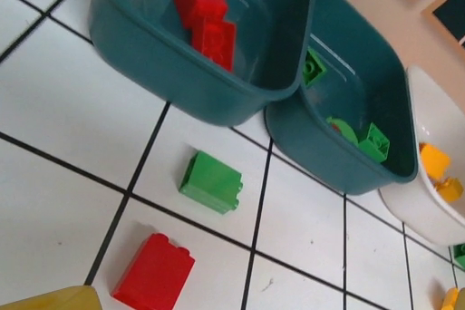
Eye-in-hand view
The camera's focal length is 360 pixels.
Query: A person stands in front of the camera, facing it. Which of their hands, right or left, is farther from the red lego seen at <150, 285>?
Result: left
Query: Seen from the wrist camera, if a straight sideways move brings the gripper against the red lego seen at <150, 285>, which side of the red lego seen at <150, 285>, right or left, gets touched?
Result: right
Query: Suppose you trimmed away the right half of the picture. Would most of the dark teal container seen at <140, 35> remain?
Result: yes
